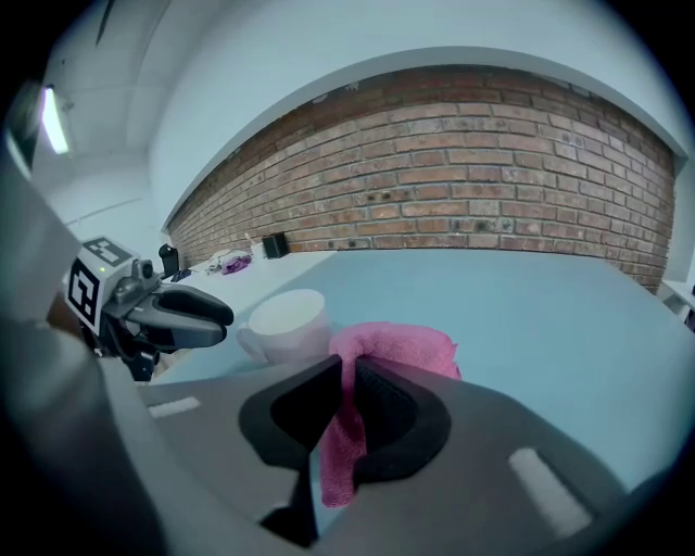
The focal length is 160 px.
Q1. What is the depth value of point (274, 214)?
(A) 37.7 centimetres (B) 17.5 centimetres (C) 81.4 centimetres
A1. C

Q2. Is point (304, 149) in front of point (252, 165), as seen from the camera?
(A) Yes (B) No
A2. A

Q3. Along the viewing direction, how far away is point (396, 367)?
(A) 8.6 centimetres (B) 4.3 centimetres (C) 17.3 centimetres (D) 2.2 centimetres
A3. A

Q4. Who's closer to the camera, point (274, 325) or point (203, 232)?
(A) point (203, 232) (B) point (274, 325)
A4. B

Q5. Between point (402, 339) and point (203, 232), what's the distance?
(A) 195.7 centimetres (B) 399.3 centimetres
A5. A

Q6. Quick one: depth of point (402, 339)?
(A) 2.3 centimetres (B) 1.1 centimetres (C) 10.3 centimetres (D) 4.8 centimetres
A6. C

